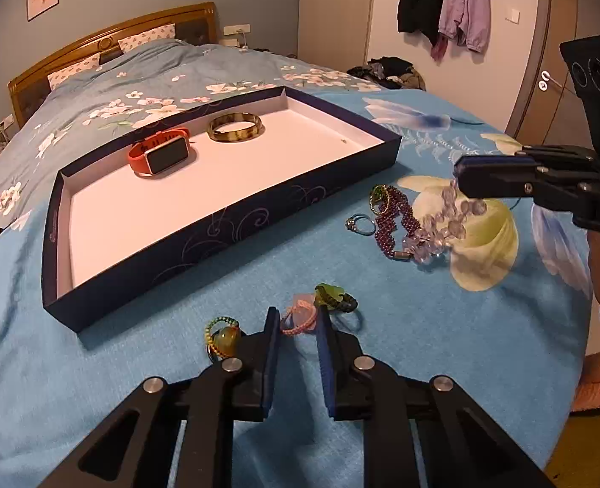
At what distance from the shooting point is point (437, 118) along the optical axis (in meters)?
0.334

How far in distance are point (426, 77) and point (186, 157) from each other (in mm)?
1762

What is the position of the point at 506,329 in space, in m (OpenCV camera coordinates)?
(0.137, 0.056, 0.125)

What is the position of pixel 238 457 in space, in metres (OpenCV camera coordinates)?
(-0.026, 0.093, 0.083)

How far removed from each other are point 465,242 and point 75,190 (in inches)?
14.61

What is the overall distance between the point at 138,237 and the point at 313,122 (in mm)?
232

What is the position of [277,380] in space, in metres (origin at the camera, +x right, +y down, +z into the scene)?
(-0.010, 0.064, 0.110)

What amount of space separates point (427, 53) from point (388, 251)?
1.786 metres

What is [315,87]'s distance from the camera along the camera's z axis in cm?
66.4

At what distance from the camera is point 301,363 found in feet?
0.382

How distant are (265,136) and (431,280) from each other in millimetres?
211

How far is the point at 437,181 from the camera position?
0.224m

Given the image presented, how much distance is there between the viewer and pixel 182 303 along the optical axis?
13.3cm

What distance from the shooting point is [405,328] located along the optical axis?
129 mm

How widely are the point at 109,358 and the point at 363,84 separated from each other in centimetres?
93.4

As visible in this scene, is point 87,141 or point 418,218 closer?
point 418,218

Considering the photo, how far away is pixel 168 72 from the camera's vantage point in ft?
3.077

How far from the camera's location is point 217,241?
149 mm

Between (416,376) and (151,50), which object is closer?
(416,376)

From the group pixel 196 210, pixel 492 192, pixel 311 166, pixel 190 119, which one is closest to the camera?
pixel 492 192

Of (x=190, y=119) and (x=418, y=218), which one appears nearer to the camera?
(x=418, y=218)

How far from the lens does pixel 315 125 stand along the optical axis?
284 mm

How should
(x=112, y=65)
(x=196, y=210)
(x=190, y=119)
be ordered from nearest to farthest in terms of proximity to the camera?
1. (x=196, y=210)
2. (x=190, y=119)
3. (x=112, y=65)
